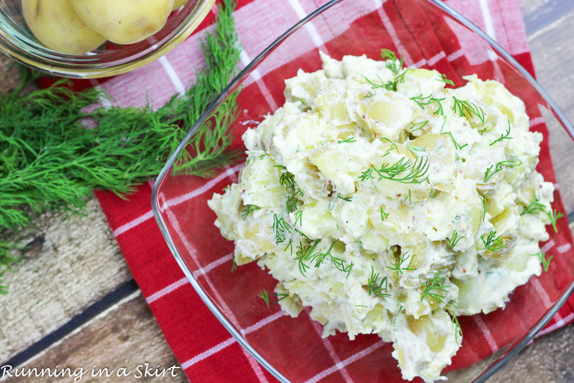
Prompt: Looking at this photo, what's the depth of the fresh dill sprig at 400,171? Report lengths in centimeters. Roughly is fine.
Response: 36 centimetres

Prompt: Looking at this photo, what's the depth of the spot at 140,6? Report lengths in centimeters. Roughly is fine.
Response: 40 centimetres

Prompt: Looking at this photo, what's the depth of the spot at 9,182? Report lengths in centimeters. Roughly is fine.
Response: 46 centimetres

Prompt: Looking at this photo, what's the depth of the spot at 423,220? Report lengths in centimeters. Roughly is fine.
Response: 37 centimetres

Prompt: Looking at this photo, what's the depth of the spot at 344,26? Report lengths in centimeters. Roughly is fine.
Response: 45 centimetres

